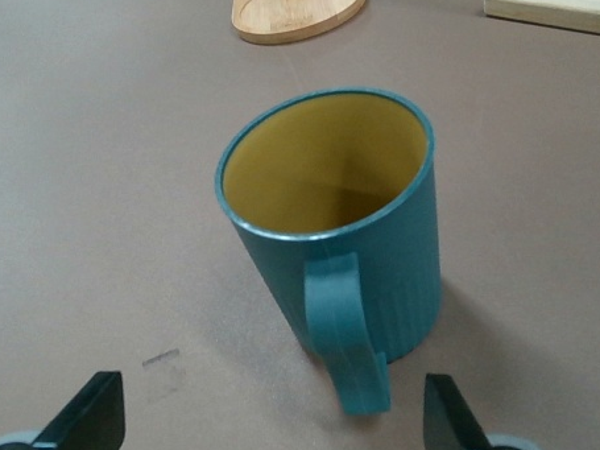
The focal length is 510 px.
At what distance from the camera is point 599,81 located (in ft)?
1.059

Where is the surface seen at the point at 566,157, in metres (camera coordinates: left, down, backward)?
(-0.151, -0.038, -0.286)

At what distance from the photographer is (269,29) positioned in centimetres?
47.1

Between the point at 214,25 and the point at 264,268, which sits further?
the point at 214,25

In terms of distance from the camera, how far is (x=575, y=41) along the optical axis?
0.358 m

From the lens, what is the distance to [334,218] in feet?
0.859

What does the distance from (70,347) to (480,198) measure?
0.241m

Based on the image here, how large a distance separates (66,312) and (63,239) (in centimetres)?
6.7

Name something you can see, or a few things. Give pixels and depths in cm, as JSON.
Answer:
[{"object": "cup", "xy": [335, 239], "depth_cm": 16.2}]

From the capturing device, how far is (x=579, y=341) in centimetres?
21.5

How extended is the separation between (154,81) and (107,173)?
13.3 cm

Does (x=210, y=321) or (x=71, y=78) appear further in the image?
(x=71, y=78)

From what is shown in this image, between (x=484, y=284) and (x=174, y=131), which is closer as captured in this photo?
(x=484, y=284)

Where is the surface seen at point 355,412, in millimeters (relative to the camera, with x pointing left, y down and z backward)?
(-21, 71, -197)

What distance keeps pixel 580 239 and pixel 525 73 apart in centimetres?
15.2

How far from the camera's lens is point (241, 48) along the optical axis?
1.588ft

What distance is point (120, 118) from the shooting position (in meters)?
0.451

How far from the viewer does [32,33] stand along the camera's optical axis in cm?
67.8
